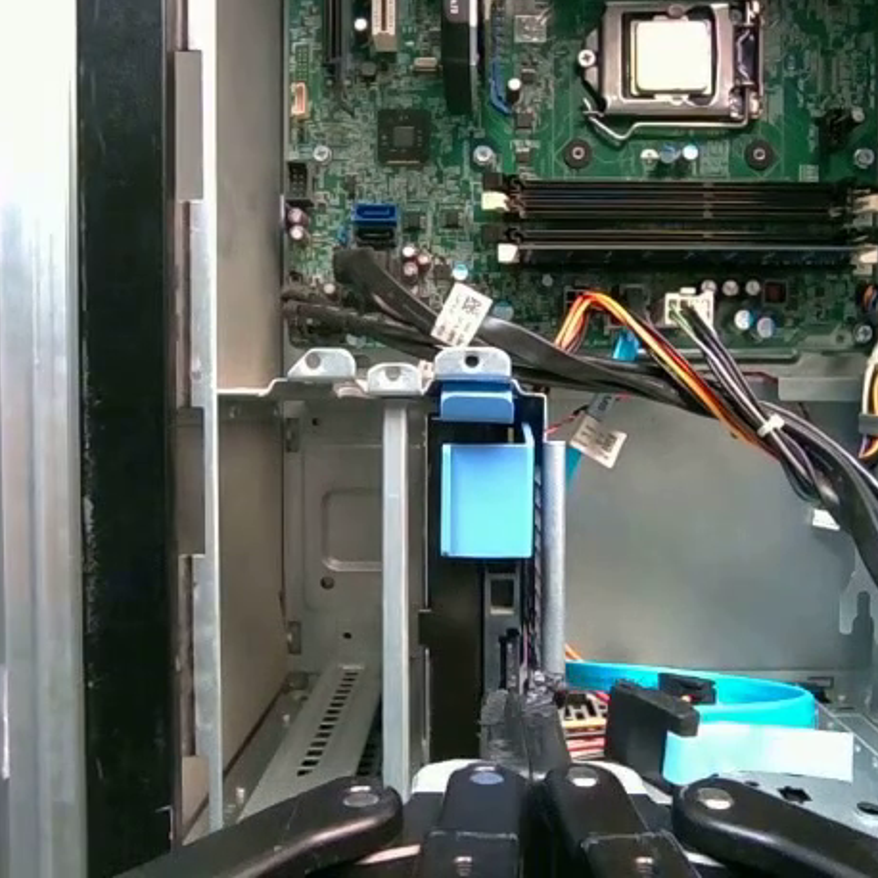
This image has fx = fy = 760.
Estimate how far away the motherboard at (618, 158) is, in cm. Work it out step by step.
Physical size ≈ 24.1 cm
Opposite edges: (288, 158), (877, 158)
Apparent size = 877 - 288 = 589 px
Distance from the camera = focal length · physical size / apparent size = 760 · 24.1 / 589 = 31.1 cm
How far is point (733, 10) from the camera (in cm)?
30.6
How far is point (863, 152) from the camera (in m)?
0.31
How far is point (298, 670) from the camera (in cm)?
32.2
